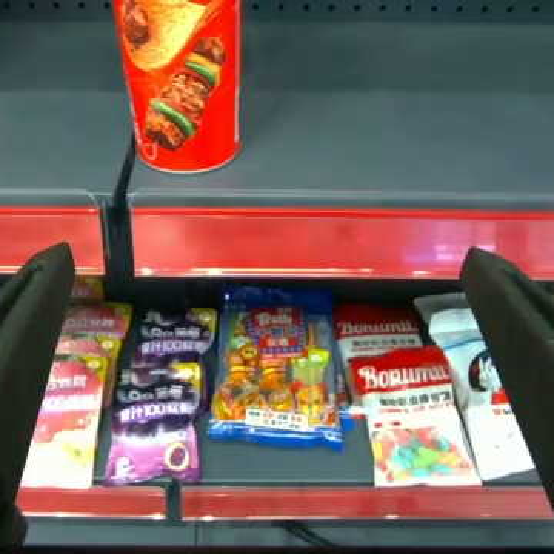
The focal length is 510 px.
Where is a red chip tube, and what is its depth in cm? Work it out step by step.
Pixel: (177, 77)
Edges: (128, 86), (237, 86)
Size in pixels = 237 − 128 = 109 px
True size ≈ 6.0 cm
Depth = focal length × true size ÷ size in pixels = 510 × 6.0 ÷ 109 = 28.1 cm
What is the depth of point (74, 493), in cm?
58.0
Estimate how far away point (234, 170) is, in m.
0.304
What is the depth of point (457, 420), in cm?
61.5
